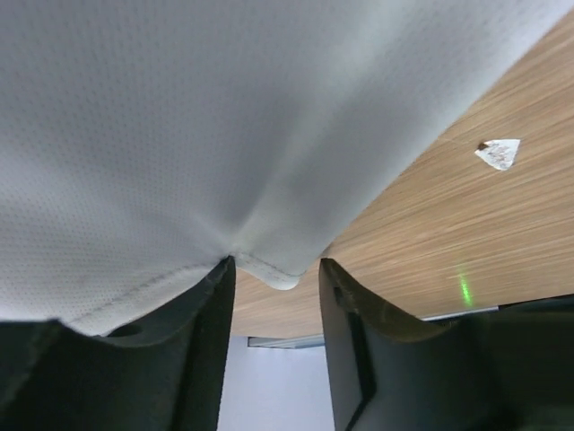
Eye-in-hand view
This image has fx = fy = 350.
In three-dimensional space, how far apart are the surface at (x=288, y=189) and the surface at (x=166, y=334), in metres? 0.049 metres
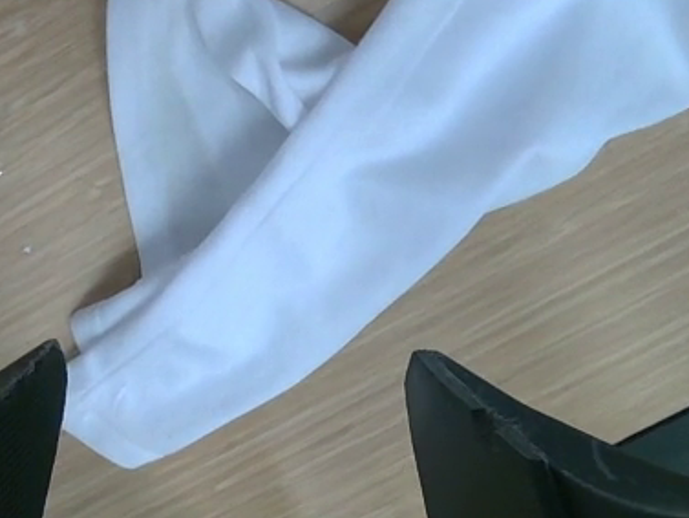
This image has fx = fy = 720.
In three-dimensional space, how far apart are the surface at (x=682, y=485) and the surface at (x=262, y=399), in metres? 0.283 metres
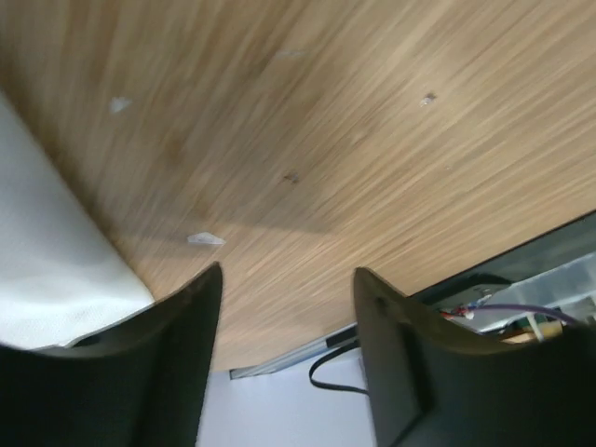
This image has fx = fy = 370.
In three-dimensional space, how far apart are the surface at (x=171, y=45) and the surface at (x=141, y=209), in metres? 0.060 metres
